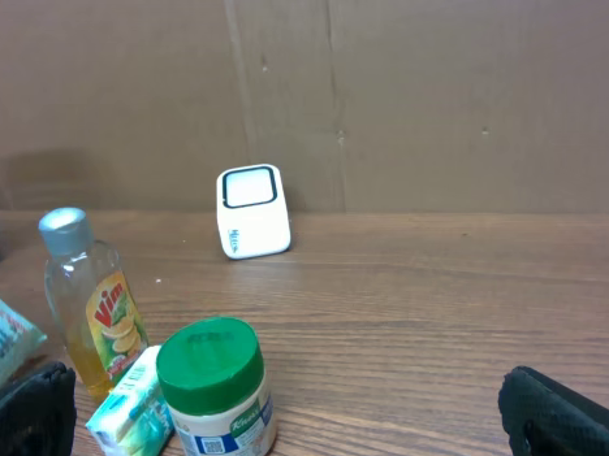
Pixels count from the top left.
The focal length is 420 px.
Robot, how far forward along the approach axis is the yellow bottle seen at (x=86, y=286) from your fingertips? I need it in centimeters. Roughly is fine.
~19 centimeters.

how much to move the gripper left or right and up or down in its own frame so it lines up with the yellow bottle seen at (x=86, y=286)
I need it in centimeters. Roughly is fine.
16 centimeters left; 9 centimeters down.

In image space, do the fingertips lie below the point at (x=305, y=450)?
No.

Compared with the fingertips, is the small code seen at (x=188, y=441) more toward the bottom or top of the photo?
Bottom.

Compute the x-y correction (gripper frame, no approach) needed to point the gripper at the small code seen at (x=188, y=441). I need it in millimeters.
72 millimeters left; 161 millimeters down.

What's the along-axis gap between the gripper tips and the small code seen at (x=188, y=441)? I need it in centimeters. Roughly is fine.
~12 centimeters.

